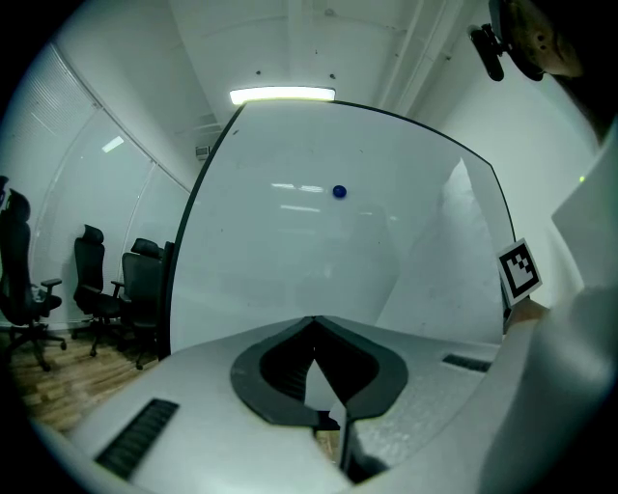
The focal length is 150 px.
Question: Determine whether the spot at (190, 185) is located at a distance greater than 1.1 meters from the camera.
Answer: yes

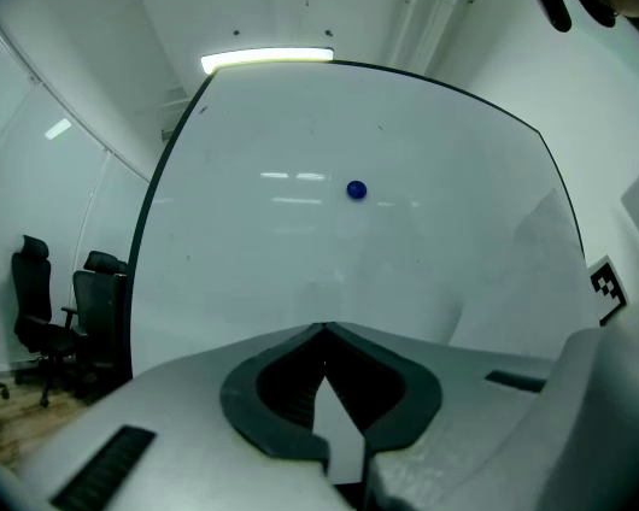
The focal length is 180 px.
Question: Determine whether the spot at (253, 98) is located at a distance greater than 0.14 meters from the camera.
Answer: yes

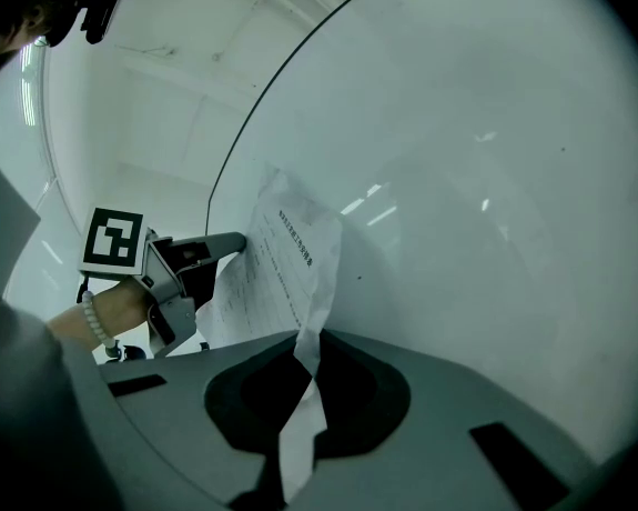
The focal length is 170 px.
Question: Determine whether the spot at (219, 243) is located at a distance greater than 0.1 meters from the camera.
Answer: yes

